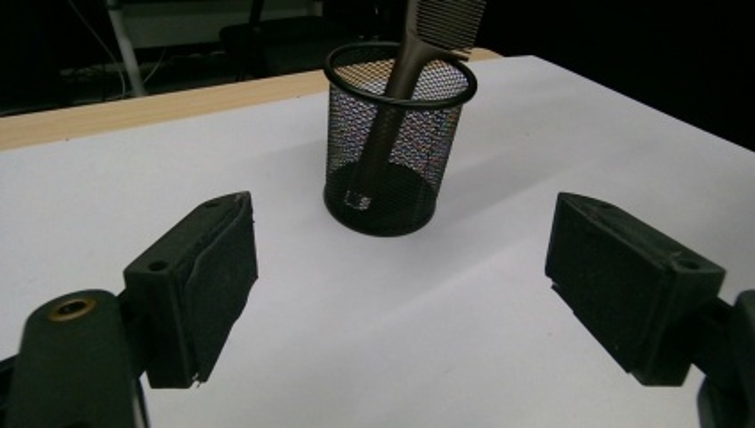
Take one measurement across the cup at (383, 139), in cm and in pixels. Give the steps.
True span ~ 7.6 cm
Opposite edges: (328, 123), (448, 158)
Span in pixels = sqrt((448 - 328)**2 + (158 - 123)**2) = 125 px
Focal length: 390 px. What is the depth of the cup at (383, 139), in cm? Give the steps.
Distance from the camera = focal length * true span / span in pixels = 390 * 7.6 / 125 = 23.7 cm
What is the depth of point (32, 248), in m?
0.221
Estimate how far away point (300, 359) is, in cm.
19.1
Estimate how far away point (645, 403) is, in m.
0.194
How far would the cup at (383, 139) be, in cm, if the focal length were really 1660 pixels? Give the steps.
Distance from the camera = focal length * true span / span in pixels = 1660 * 7.6 / 125 = 100.9 cm
